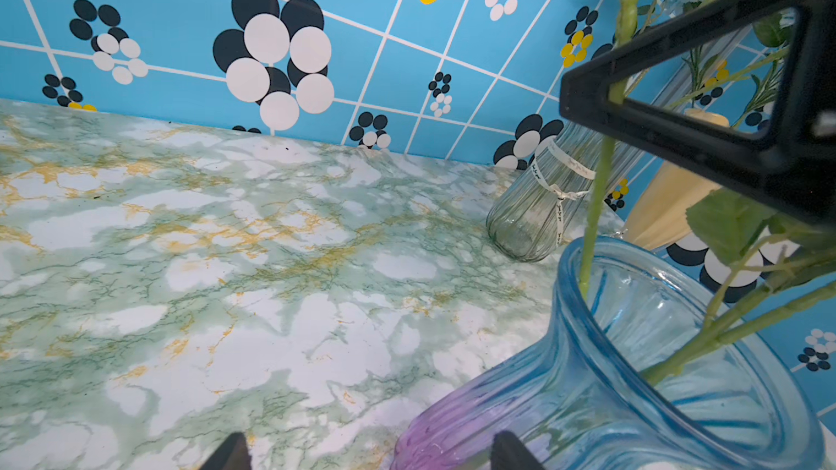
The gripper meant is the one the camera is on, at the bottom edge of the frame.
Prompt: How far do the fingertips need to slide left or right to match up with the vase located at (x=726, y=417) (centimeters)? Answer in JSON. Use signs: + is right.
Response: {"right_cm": 15.0}

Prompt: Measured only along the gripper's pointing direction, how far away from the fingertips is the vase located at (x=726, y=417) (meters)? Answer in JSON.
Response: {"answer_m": 0.043}

